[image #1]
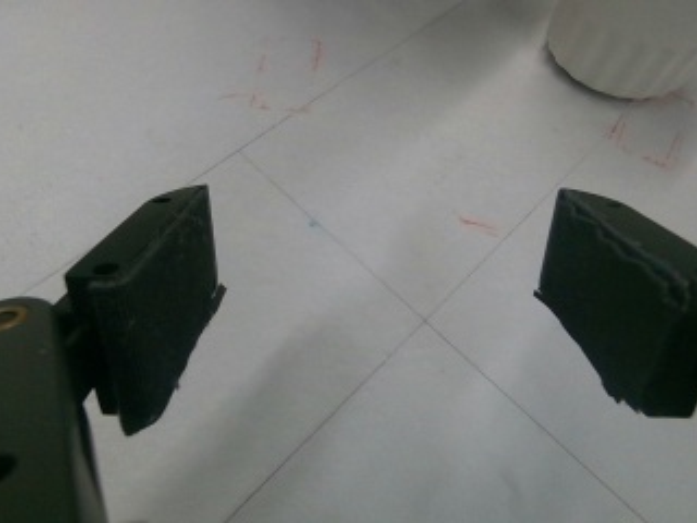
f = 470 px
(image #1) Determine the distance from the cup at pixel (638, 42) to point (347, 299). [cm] 14.0 centimeters
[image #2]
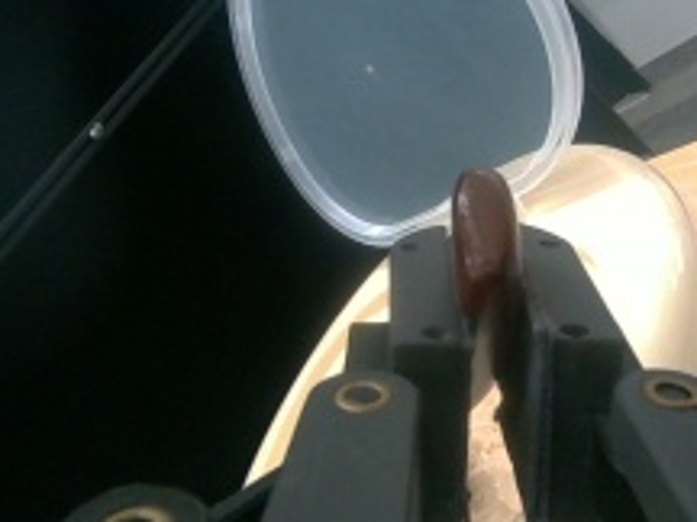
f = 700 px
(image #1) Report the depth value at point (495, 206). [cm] 17.1 centimeters
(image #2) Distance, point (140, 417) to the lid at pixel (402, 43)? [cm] 108.1 centimeters
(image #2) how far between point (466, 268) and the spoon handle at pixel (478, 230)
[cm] 0.5 centimeters
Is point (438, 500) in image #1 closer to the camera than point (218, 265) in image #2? yes
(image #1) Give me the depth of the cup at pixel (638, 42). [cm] 16.9 centimeters
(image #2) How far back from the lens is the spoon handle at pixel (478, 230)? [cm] 9.1 centimeters
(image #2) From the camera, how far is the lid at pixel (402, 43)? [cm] 22.0 centimeters
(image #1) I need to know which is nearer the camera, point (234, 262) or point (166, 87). point (234, 262)
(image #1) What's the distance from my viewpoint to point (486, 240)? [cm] 16.3 centimeters
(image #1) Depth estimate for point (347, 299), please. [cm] 15.0 centimeters
